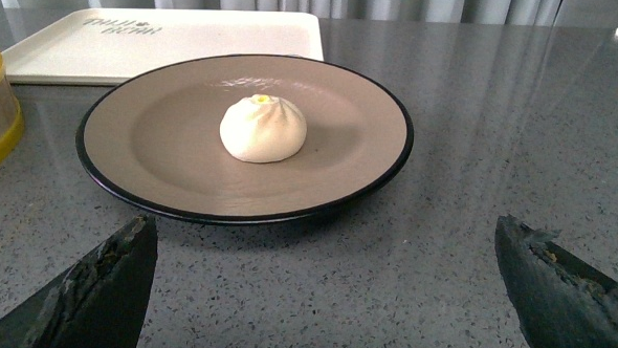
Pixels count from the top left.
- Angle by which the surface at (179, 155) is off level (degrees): 16 degrees
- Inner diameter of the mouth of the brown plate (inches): 8.0 inches
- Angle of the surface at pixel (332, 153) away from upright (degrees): 72 degrees
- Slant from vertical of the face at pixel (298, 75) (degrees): 57 degrees
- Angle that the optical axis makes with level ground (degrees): 36 degrees
